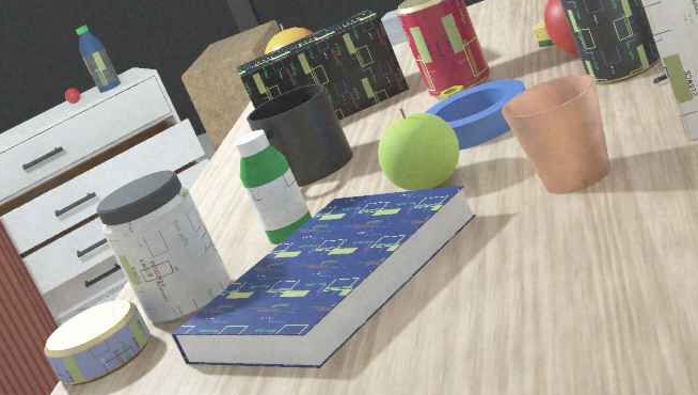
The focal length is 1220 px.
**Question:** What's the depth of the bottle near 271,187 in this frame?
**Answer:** It's about 112.0 cm away.

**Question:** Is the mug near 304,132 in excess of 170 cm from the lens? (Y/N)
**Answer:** N.

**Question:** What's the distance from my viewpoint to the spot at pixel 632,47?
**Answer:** The depth is 115.9 cm.

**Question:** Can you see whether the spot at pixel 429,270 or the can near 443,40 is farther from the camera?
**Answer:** That would be the can near 443,40.

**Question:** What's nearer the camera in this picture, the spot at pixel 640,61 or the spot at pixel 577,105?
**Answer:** the spot at pixel 577,105

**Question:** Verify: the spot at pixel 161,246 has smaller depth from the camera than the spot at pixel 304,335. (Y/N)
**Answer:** N.

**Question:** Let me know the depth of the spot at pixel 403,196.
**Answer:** I'd estimate 103.5 cm.

